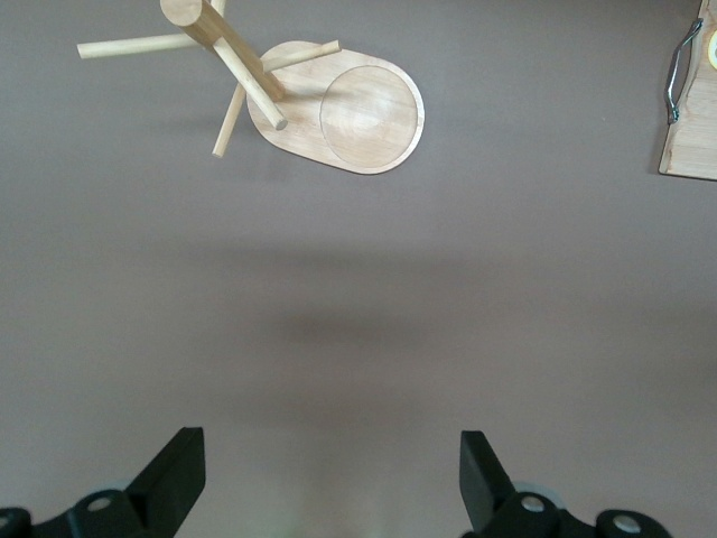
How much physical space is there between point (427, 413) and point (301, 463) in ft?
0.668

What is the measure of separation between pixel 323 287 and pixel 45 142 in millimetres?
389

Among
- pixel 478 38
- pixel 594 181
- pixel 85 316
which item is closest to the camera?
pixel 478 38

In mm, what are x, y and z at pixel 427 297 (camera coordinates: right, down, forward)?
(88, 32, 587)

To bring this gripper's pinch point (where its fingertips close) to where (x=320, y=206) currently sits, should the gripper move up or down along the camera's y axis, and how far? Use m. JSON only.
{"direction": "up", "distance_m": 0.148}

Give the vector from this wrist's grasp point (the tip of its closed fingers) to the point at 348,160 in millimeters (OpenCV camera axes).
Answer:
(-6, -202, 375)

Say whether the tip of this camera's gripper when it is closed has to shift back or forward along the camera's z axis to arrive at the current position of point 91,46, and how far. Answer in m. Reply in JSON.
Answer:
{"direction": "forward", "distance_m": 0.118}

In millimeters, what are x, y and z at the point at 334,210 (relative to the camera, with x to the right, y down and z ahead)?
(-35, -82, 558)

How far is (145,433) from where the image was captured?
24.98 inches

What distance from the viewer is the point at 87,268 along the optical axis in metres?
0.573

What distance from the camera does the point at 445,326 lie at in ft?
1.959

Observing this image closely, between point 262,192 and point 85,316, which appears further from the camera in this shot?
point 85,316

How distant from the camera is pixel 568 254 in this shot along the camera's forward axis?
57.4cm

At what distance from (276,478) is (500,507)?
0.623 m

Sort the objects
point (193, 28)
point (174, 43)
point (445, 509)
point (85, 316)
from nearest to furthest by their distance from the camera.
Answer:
point (193, 28) < point (174, 43) < point (85, 316) < point (445, 509)

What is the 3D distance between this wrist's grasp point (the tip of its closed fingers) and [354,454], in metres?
0.524

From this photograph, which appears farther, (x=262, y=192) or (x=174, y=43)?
(x=262, y=192)

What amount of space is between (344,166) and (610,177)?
1.110 feet

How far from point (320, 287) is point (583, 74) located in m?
0.418

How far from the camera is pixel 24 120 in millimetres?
528

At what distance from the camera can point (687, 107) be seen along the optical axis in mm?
518

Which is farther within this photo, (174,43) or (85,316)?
(85,316)

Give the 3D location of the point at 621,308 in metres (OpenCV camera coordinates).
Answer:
(0.356, 0.048, 0.592)

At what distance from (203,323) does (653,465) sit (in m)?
0.700

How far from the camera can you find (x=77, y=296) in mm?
583

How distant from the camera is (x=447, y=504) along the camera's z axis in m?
0.668

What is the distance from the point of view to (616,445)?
644 millimetres
